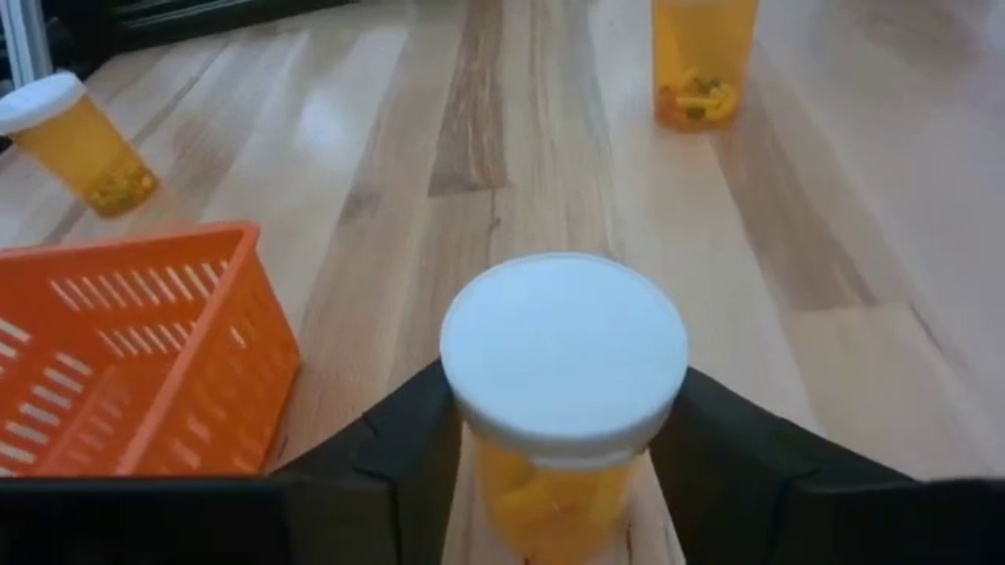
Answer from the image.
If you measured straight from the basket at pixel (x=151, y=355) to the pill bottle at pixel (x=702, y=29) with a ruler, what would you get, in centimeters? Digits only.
25.7

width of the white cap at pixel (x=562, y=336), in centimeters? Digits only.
4.6

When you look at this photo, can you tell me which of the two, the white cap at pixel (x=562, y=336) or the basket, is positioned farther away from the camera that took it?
basket

